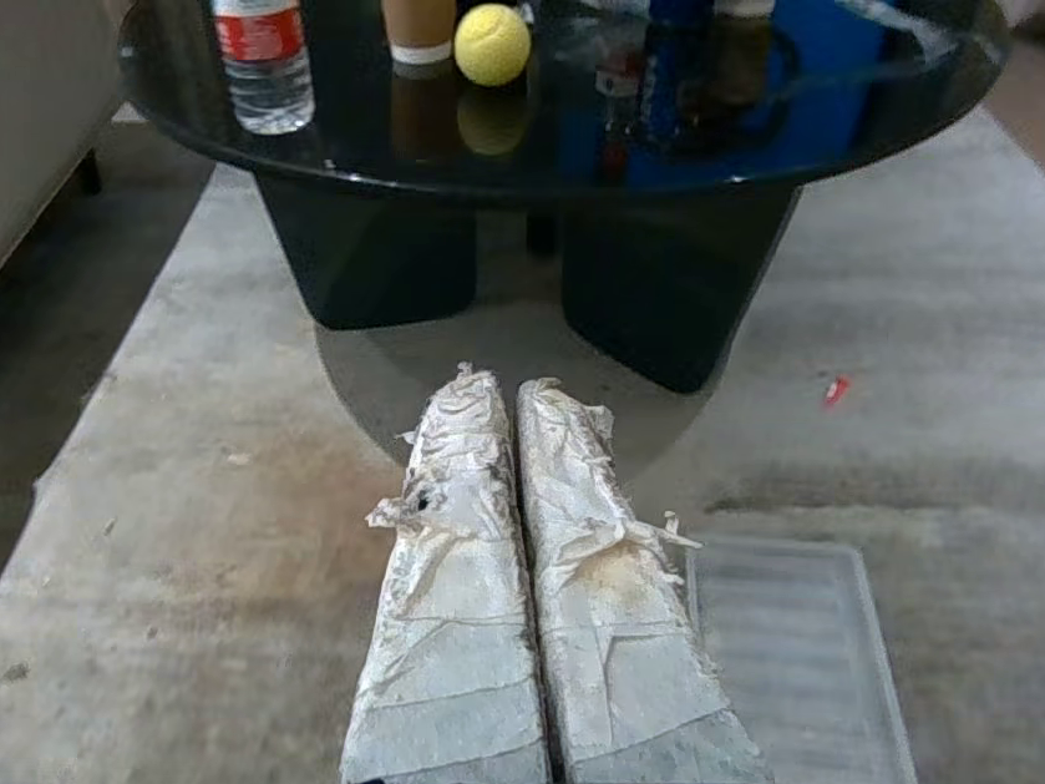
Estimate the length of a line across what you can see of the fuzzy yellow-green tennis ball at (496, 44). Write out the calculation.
True size: about 6.6 cm
Endpoints: (453, 44), (529, 44)
Size in the image = 529 - 453 = 76 px
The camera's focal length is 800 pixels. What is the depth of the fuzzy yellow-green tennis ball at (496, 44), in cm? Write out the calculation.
Depth = focal length * true size / size in the image = 800 * 6.6 / 76 = 69.5 cm
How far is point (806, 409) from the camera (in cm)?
102.2
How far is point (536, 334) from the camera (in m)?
1.153
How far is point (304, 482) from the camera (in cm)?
98.1
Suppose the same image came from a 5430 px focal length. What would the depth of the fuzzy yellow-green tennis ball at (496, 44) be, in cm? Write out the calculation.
Depth = focal length * true size / size in the image = 5430 * 6.6 / 76 = 471.6 cm
